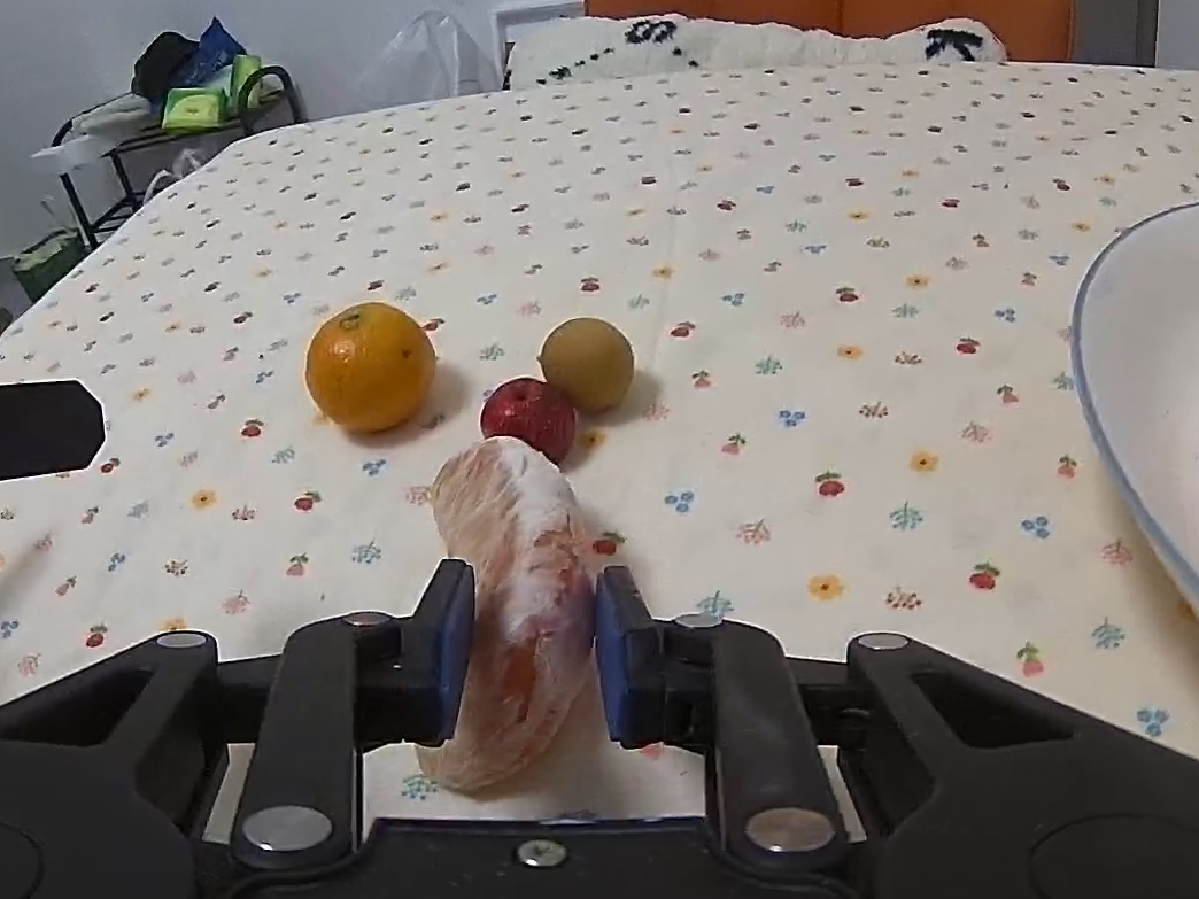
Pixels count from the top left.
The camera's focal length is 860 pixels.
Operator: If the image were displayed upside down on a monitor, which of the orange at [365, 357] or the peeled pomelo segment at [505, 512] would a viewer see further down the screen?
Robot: the orange
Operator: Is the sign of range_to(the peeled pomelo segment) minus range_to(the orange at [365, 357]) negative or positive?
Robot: negative
